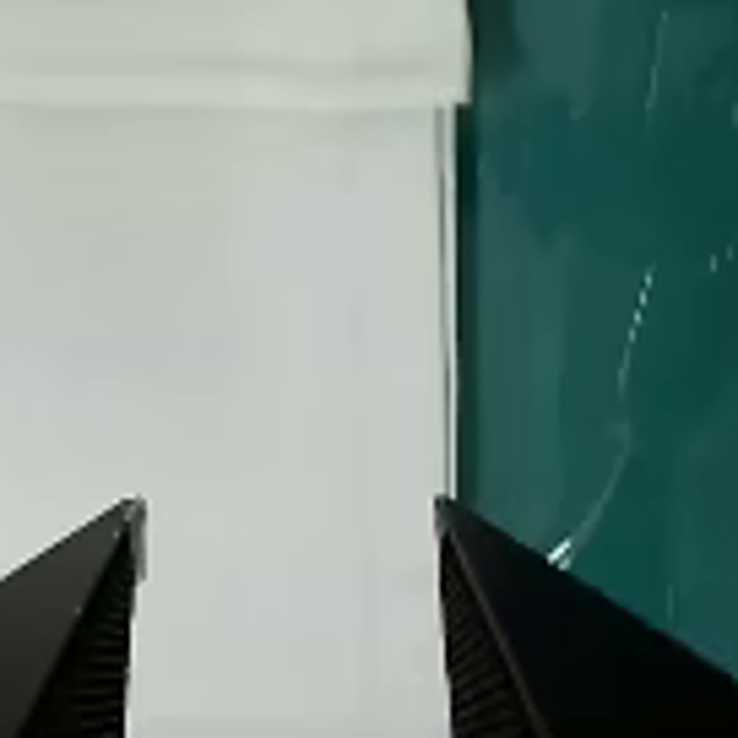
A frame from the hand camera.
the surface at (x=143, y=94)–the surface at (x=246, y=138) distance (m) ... 0.030
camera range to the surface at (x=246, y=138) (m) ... 0.317
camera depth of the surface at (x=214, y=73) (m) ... 0.314
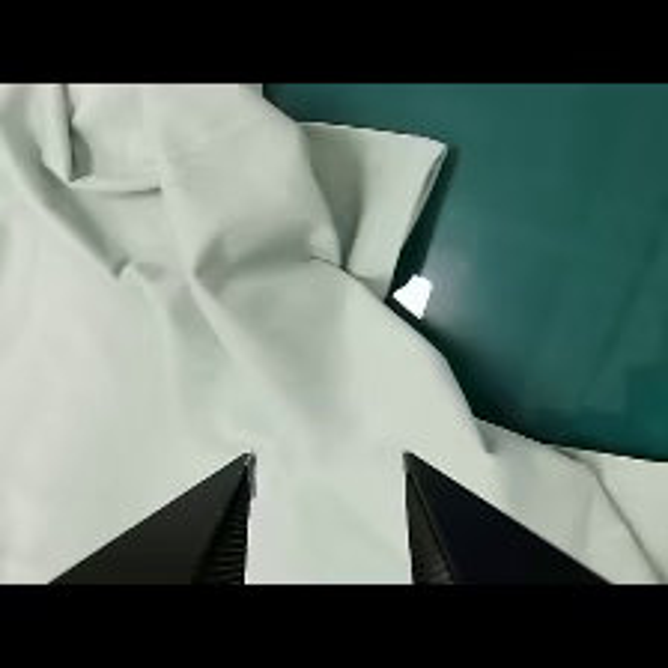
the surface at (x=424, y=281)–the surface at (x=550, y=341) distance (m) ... 0.080
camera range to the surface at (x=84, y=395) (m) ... 0.526
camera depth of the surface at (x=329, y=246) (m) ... 0.412
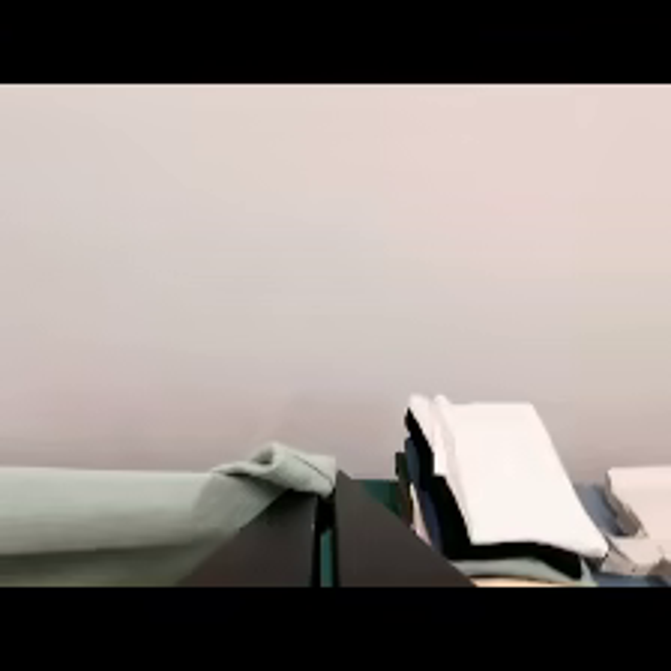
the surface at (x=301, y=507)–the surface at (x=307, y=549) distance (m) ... 0.019
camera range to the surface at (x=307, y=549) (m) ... 0.115
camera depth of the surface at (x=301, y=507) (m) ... 0.134
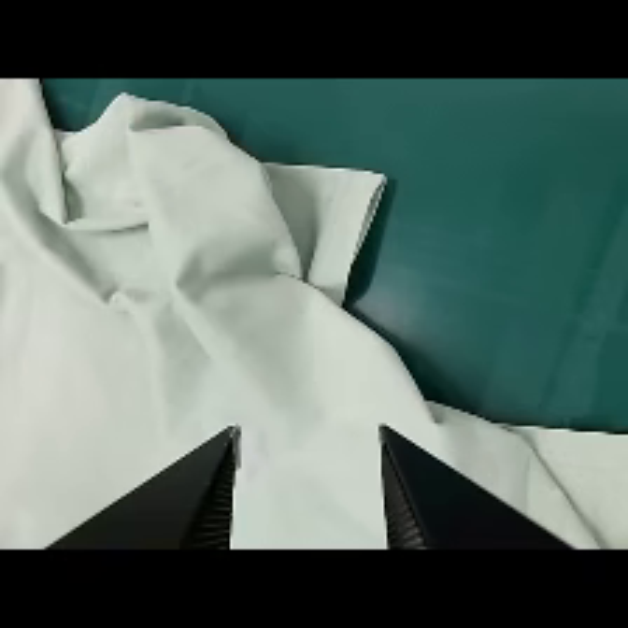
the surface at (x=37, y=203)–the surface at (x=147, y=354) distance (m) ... 0.201
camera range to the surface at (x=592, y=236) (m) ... 0.397
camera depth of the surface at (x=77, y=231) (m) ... 0.574
